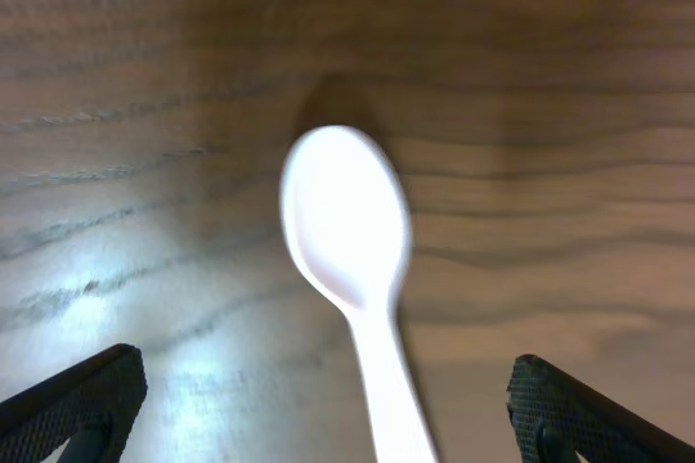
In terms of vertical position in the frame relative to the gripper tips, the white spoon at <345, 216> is further up.
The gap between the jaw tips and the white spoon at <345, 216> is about 2 in.
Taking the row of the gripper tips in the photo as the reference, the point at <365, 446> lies below it.
